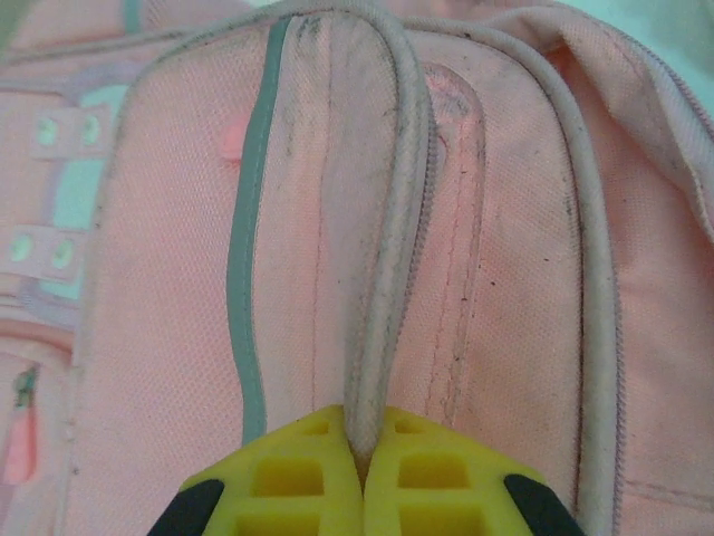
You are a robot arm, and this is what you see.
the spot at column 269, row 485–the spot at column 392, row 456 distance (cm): 2.0
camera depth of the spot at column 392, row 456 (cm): 7.0
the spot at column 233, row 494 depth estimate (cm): 6.0
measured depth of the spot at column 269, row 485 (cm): 6.9
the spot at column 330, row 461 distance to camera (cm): 6.9
